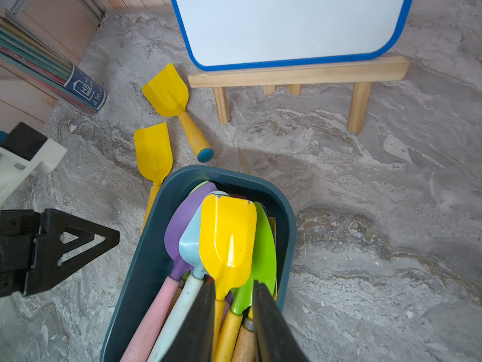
If the top yellow shovel at pixel (x=165, y=91) gets towed away from the middle of the image, which side goes first, right or left?

left

For which would a laser rangefinder at the camera measure a shorter light flight time: the top yellow shovel at pixel (x=165, y=91) or the pale blue shovel at pixel (x=189, y=238)?

the pale blue shovel

If the gripper moved a little to the right in this view, would it get closer to the top yellow shovel at pixel (x=165, y=91)?

no

